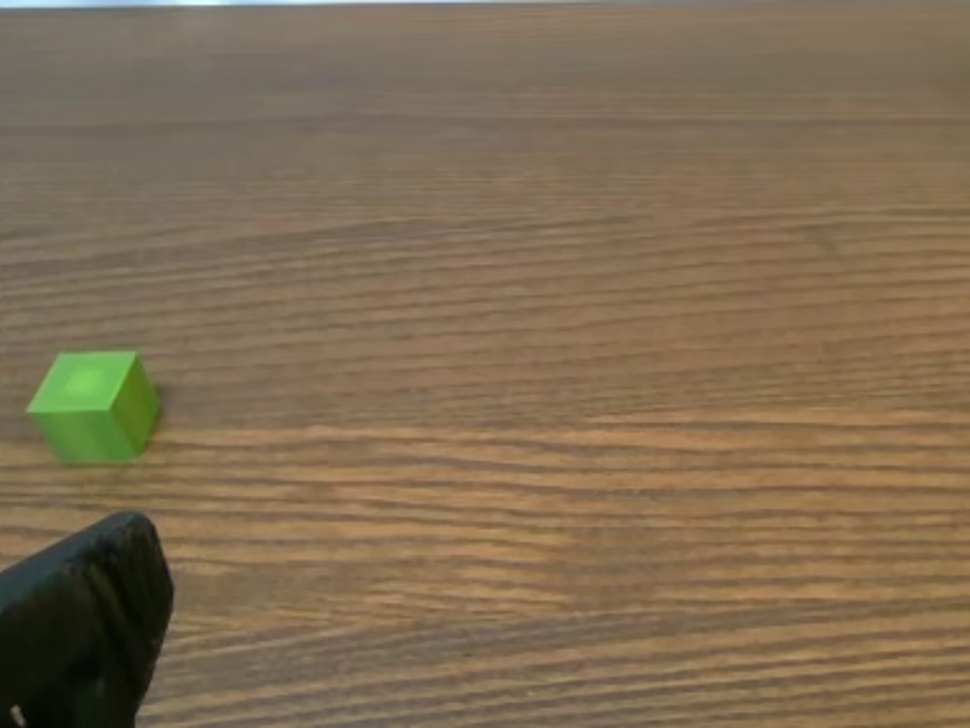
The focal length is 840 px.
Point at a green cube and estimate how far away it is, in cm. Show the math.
Location: (95, 406)
Endpoints: (94, 352), (94, 462)
Apparent size = 462 - 352 = 110 px
Real size ≈ 3.7 cm
Depth = focal length * real size / apparent size = 840 * 3.7 / 110 = 28.3 cm
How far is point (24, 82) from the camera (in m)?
0.485
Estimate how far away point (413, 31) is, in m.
0.541
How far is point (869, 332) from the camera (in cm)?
32.8
